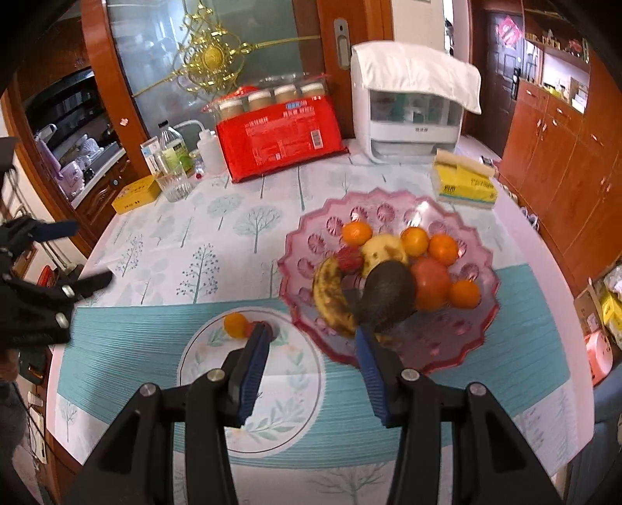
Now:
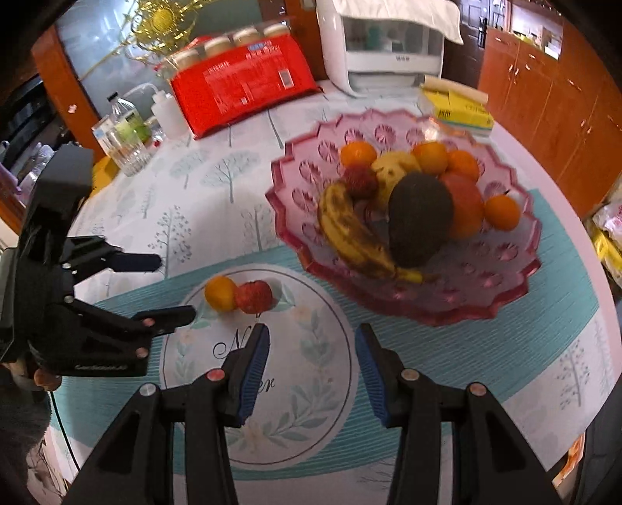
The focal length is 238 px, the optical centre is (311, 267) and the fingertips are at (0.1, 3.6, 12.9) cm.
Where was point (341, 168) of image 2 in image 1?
[342, 242]
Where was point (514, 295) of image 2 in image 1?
[447, 365]
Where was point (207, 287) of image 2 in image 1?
[225, 317]
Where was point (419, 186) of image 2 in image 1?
[389, 273]
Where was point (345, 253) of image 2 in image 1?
[324, 316]
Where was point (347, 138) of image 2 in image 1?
[352, 215]
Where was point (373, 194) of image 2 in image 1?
[359, 271]
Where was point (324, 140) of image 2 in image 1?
[333, 215]
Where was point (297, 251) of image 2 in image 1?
[291, 309]
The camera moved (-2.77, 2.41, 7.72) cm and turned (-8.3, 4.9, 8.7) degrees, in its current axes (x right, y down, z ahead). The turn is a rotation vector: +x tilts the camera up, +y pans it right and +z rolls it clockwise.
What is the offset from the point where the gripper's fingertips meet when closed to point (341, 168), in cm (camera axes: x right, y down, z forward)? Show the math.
In image 1: (342, 242)
Lens distortion: too large to triangulate
Depth by eye ≈ 26.1 cm
Right of the camera ≈ 3.6 cm
Down from the camera ≈ -11.7 cm
From the fingertips = (right, down, depth) - fingertips = (3.6, -11.7, 26.1) - (0.1, 3.6, 12.9) = (3.5, -15.3, 13.2) cm
Between the fingers? no
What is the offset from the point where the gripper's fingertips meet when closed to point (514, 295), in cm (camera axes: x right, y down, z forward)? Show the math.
In image 1: (447, 365)
Lens distortion: too large to triangulate
Depth by eye ≈ 12.6 cm
Right of the camera ≈ 14.8 cm
Down from the camera ≈ 2.1 cm
From the fingertips = (right, down, depth) - fingertips = (14.8, 2.1, 12.6) - (0.1, 3.6, 12.9) = (14.7, -1.5, -0.3) cm
Between the fingers? no
